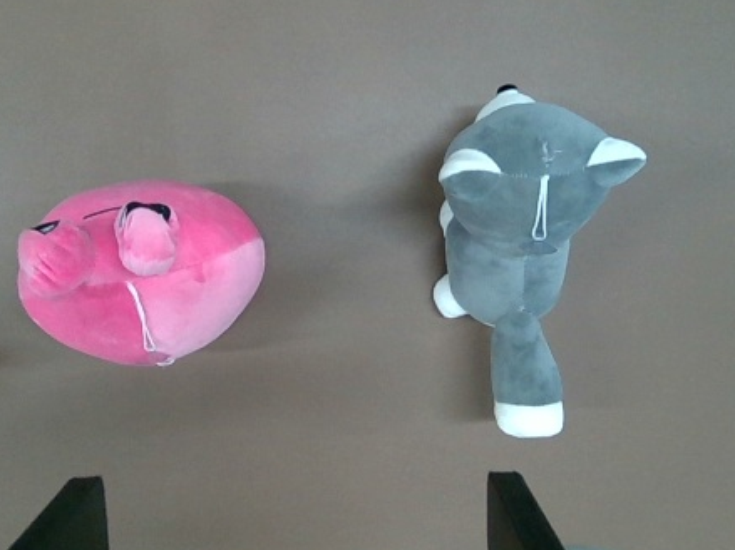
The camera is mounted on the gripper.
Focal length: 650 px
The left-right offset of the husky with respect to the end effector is 14.6cm to the right.
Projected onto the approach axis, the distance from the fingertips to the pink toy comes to 25.3cm.
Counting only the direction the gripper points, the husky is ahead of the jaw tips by 31.2cm.
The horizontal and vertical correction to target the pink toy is 11.3cm to the left and 1.6cm up.
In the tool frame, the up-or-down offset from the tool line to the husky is 3.0cm up.
